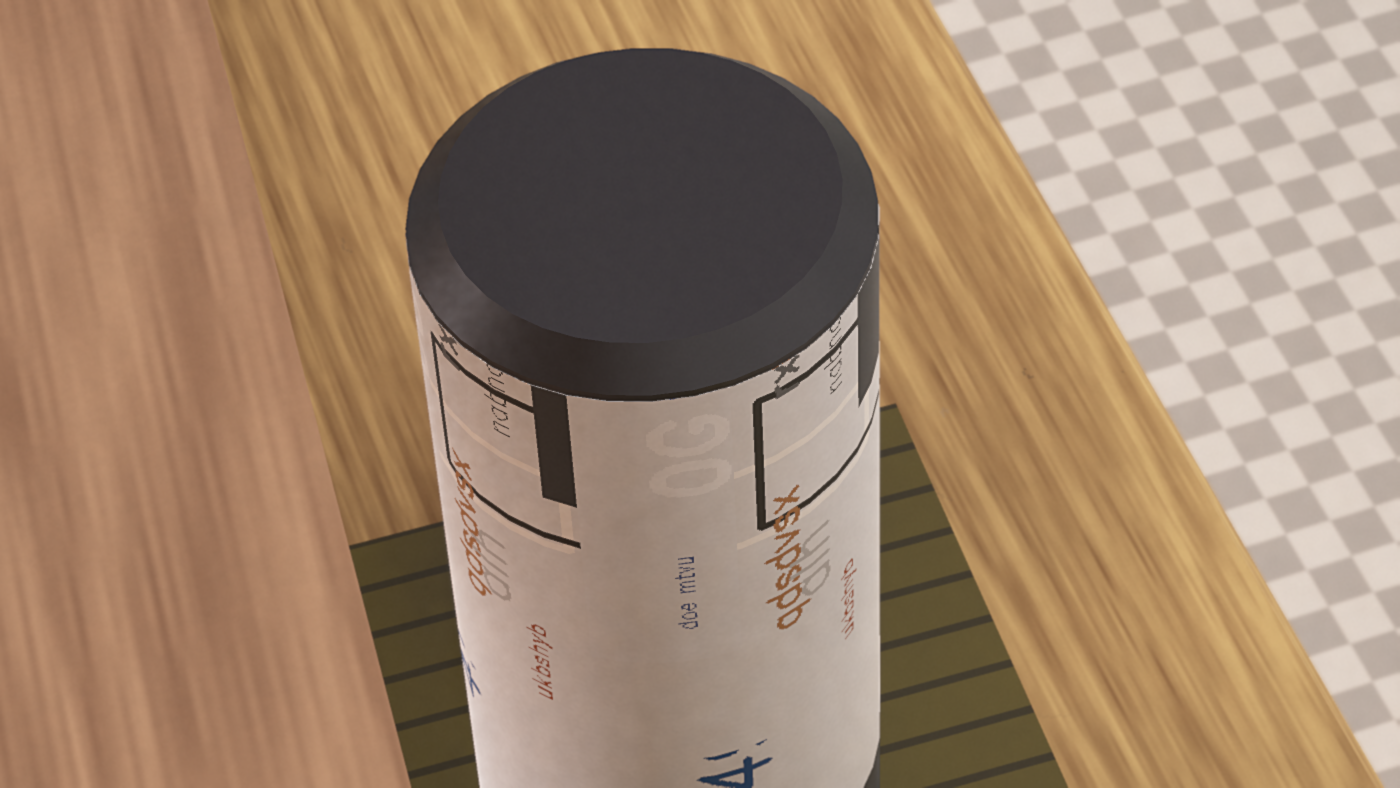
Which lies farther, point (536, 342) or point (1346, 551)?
point (1346, 551)

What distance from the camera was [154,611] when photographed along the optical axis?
10.30 inches

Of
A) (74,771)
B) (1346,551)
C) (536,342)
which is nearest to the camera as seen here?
(74,771)

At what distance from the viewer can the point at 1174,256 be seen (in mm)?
1586

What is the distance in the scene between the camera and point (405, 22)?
0.65 m

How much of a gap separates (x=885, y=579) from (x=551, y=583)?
12.5 centimetres

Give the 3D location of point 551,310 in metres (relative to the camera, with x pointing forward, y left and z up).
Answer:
(0.424, 0.016, 0.009)

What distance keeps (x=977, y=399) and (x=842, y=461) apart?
5.67 inches

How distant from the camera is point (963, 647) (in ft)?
1.83

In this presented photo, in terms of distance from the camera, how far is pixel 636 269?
42.8cm

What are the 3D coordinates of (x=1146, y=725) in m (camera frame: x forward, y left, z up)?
(0.550, -0.063, -0.046)

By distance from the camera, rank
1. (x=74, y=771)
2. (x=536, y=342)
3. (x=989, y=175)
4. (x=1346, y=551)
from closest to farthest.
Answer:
(x=74, y=771) → (x=536, y=342) → (x=989, y=175) → (x=1346, y=551)

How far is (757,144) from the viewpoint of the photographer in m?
0.44

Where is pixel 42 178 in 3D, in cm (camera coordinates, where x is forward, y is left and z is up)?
(28.8, 4.8, 1.6)

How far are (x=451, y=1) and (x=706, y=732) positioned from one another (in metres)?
0.21

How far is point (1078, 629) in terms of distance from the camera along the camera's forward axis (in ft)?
1.84

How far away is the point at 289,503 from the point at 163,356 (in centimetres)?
1.7

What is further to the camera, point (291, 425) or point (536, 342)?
point (536, 342)

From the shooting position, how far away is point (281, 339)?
277mm

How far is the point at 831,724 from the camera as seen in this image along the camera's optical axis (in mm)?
483

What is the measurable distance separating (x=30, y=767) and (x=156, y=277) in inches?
1.68

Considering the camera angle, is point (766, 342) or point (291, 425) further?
point (766, 342)

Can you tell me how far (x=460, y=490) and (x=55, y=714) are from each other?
197 mm
